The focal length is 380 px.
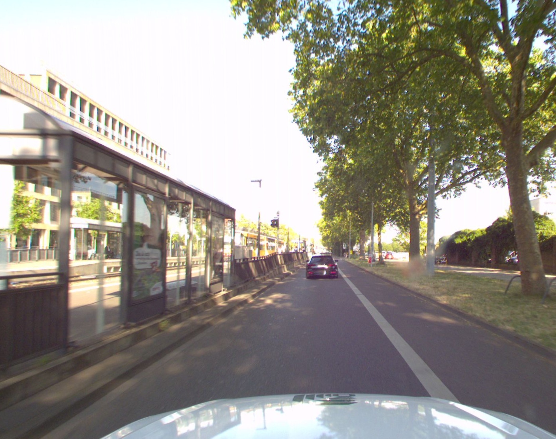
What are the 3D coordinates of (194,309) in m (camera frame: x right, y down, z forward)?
(-1.77, 1.96, 8.52)

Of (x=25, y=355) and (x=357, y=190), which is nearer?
(x=25, y=355)

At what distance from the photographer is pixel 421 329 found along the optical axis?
688 cm

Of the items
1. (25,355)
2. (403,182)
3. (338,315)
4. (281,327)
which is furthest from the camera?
(403,182)

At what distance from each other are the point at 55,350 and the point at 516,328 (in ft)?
22.6

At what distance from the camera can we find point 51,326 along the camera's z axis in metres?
4.44

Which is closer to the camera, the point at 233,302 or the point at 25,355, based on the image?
the point at 25,355

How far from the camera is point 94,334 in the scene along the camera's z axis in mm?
5504

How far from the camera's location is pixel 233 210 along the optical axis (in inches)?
508

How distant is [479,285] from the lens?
14.8m

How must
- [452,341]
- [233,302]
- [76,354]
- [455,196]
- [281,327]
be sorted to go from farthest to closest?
[455,196]
[233,302]
[281,327]
[452,341]
[76,354]

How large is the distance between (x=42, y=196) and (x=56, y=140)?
54.9 metres

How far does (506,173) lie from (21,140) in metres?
12.4

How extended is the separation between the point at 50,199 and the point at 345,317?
2172 inches

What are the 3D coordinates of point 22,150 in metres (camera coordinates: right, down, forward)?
(-2.95, -0.78, 4.95)

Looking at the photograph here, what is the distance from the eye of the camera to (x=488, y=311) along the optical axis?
800 centimetres

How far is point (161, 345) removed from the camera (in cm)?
579

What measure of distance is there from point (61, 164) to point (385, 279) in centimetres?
1684

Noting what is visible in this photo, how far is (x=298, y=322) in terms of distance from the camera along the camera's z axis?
802 cm

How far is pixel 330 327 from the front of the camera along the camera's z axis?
737 cm

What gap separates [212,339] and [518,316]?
19.8 feet

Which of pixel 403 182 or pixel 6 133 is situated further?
pixel 403 182

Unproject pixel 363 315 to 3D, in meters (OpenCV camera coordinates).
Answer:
(2.05, 2.21, 8.70)
